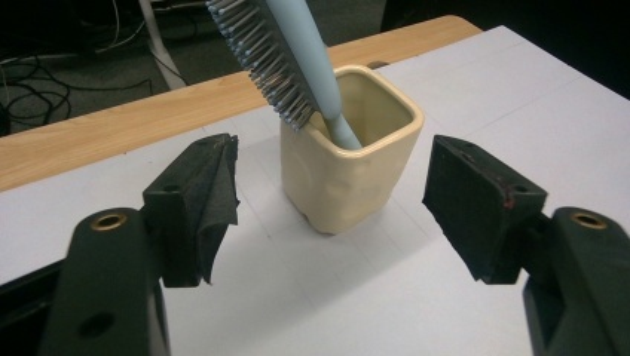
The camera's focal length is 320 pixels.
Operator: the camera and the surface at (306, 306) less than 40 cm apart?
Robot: Yes
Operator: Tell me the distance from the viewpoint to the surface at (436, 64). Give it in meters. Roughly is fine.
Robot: I'd estimate 0.46 m.
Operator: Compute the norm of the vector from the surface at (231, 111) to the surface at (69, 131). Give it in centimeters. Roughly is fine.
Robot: The distance is about 18 cm.
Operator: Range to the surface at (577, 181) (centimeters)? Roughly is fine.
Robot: It's roughly 35 cm from the lens.
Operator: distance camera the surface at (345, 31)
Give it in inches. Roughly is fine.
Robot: Roughly 71 in from the viewpoint.
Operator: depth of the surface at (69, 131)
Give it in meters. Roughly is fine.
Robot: Approximately 0.35 m.
